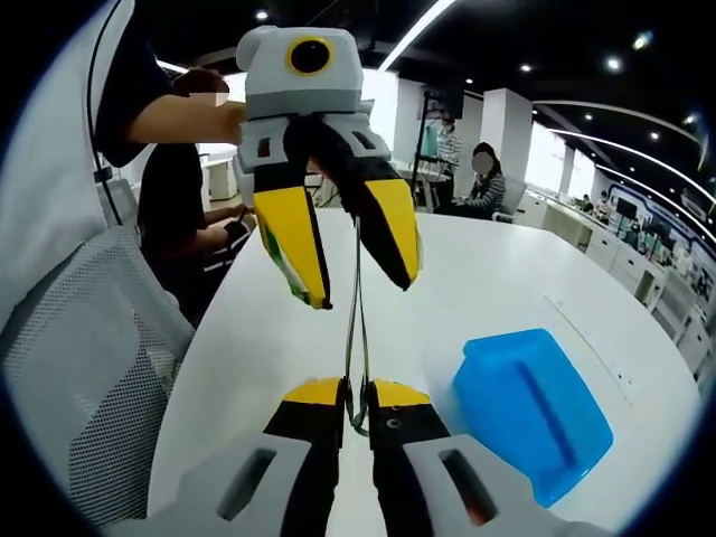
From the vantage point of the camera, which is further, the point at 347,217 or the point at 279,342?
the point at 347,217

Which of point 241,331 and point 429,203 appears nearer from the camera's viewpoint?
point 241,331

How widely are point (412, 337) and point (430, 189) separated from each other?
2.21 metres

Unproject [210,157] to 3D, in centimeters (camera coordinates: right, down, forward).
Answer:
(-273.3, -214.8, 332.5)

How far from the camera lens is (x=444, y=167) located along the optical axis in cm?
205.5

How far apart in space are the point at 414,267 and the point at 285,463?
0.269 ft

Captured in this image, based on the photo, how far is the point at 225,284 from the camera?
31.1cm

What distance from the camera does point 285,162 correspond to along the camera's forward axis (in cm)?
9.6

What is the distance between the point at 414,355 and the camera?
23.8cm

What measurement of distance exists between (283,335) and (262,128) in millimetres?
207

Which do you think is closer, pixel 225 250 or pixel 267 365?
pixel 267 365

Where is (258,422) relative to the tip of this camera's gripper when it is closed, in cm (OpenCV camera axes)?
(-8.7, 6.2, 2.9)

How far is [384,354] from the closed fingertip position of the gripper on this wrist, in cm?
11.7

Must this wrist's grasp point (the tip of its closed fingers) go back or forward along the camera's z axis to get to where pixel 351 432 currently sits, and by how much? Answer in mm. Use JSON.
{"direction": "forward", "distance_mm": 35}

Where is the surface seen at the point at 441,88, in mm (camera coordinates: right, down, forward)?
(638, -1442, 1338)

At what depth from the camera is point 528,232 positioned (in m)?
0.73

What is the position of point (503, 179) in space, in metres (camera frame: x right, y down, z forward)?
(1.302, -0.850, 1.715)

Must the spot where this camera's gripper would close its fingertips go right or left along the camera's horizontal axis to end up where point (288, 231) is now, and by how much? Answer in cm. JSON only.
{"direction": "left", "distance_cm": 2.9}

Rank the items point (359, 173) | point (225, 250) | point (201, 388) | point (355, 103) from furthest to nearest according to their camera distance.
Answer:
point (225, 250)
point (201, 388)
point (355, 103)
point (359, 173)

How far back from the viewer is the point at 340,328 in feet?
0.87

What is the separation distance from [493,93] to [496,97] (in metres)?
0.13

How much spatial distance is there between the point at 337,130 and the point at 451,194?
255.6cm

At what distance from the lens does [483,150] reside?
1667mm

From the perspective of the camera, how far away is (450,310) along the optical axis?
0.31m

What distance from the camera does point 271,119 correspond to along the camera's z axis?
0.387ft

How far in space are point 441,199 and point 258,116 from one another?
247.9cm

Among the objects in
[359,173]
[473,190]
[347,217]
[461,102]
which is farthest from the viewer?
[473,190]
